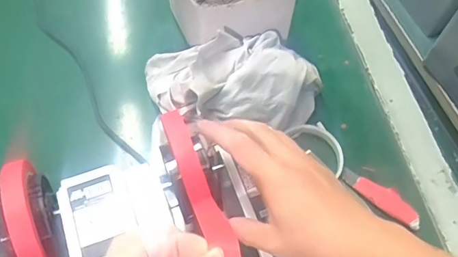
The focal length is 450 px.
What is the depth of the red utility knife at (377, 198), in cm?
51.5
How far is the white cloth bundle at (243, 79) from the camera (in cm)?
53.4
